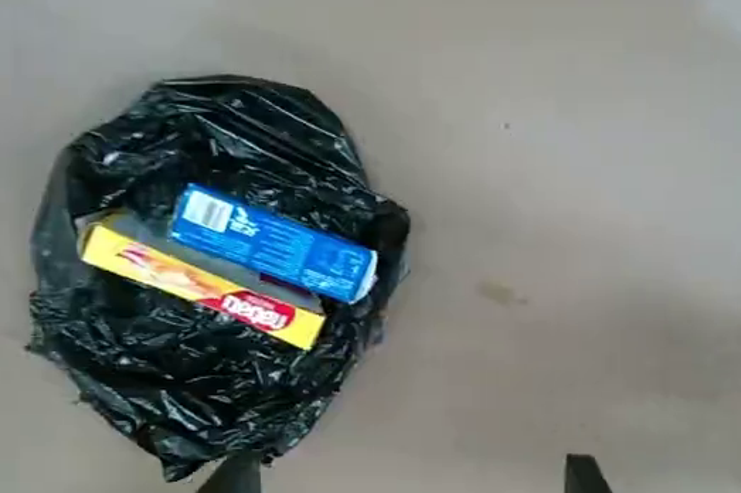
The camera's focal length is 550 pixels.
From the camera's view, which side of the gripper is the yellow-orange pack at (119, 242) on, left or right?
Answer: left
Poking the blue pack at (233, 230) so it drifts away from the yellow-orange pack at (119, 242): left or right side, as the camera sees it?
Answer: left
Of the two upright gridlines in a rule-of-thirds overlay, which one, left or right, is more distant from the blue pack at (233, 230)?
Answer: right
